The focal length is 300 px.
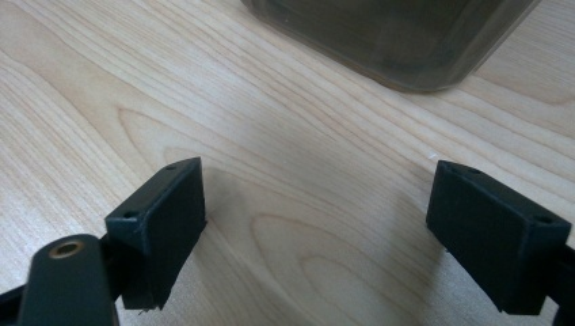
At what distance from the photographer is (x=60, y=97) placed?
0.421ft

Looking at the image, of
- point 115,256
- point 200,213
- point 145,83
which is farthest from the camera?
point 145,83

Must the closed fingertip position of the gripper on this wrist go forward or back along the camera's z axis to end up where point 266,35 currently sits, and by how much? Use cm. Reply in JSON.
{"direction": "forward", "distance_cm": 3.3}

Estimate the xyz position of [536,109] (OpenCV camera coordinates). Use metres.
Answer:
(0.106, -0.023, 0.124)

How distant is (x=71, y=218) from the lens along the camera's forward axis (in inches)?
4.03

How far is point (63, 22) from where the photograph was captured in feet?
0.497

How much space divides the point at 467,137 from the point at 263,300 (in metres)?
0.099

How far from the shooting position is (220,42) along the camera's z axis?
0.472 feet

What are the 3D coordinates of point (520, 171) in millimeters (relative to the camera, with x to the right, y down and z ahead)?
(88, 3, 110)

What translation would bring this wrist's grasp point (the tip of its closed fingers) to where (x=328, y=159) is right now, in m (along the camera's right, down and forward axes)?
(0.007, -0.008, 0.000)

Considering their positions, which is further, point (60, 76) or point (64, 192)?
point (60, 76)

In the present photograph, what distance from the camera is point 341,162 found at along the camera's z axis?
0.112m

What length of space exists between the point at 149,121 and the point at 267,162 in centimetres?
5.3

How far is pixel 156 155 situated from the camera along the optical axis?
0.114m

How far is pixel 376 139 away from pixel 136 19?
0.136 meters

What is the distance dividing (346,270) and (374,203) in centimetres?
2.6

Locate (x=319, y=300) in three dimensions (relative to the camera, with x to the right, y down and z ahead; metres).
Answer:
(0.010, 0.042, 0.089)

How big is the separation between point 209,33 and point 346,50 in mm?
69

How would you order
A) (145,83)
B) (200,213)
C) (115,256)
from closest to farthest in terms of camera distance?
(115,256) → (200,213) → (145,83)

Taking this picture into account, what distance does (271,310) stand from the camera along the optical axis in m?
0.088

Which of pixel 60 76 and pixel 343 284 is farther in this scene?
pixel 60 76

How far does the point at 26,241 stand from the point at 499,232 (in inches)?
5.47

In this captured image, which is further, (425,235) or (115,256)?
(425,235)

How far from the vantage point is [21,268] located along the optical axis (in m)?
0.093

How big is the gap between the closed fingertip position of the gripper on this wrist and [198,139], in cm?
4.7

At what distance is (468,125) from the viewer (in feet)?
0.394

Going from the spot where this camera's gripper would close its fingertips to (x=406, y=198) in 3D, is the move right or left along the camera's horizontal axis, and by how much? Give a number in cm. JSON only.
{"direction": "right", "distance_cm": 3.4}
